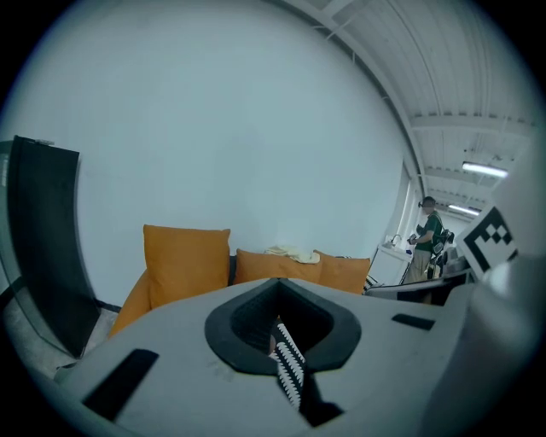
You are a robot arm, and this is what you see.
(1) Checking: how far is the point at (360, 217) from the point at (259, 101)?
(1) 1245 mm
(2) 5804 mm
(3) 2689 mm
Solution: 1
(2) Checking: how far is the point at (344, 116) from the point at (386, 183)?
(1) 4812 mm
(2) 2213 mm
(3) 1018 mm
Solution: 3
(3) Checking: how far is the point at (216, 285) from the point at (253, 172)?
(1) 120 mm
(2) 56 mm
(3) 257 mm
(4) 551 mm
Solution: 4
